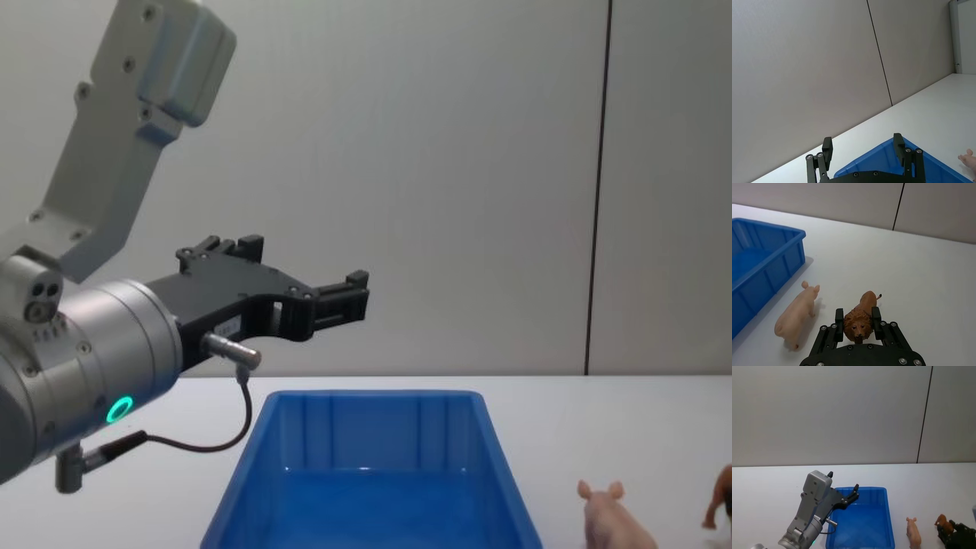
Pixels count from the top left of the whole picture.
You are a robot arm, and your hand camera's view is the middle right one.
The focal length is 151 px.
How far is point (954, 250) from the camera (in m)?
0.420
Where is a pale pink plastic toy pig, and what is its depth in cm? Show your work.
Pixel: (798, 314)
Opposite edges: (784, 339), (812, 287)
Size in the image = √((812 − 784)² + (339 − 287)²) = 59 px
Physical size ≈ 8.2 cm
Depth = focal length × physical size ÷ size in the image = 151 × 8.2 ÷ 59 = 21.0 cm
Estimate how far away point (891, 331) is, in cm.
14.1
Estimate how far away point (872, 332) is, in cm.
22.3
